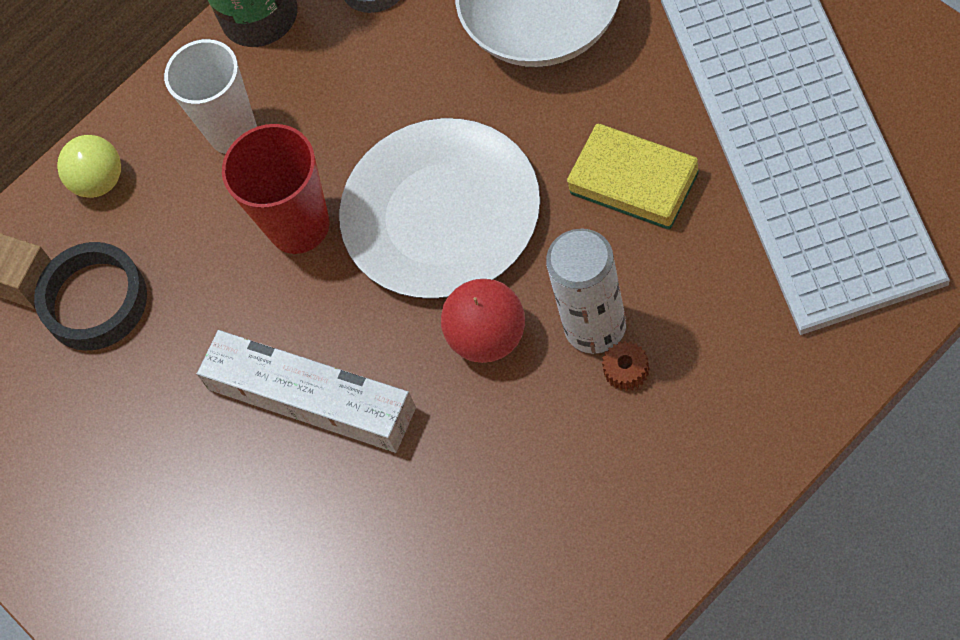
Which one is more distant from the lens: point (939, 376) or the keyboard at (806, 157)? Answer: Point (939, 376)
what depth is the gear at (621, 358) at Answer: 159 centimeters
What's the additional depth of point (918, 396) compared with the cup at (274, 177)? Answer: 74 centimeters
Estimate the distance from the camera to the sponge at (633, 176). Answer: 165 centimeters
